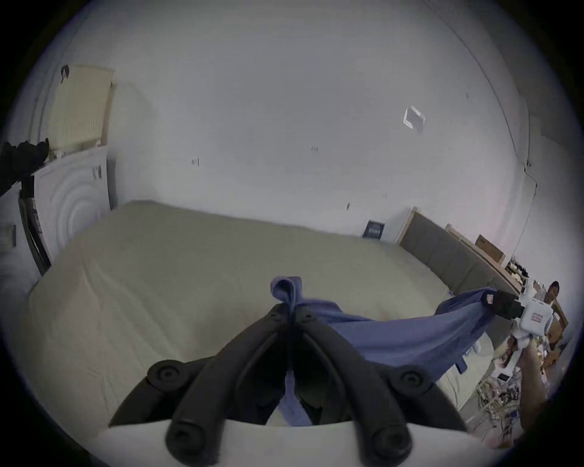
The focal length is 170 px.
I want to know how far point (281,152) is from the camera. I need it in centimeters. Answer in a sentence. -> The camera sees point (281,152) at a depth of 87.2 cm.
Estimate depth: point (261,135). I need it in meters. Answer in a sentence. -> From where the picture was taken, point (261,135) is about 0.809 m away.
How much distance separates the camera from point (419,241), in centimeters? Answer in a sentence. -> The distance between the lens and point (419,241) is 106.2 cm.
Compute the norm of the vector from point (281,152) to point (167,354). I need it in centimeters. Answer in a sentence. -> A string stretched from point (281,152) to point (167,354) would measure 96.7 cm.
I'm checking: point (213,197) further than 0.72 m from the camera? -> Yes
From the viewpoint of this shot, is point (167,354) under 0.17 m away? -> No
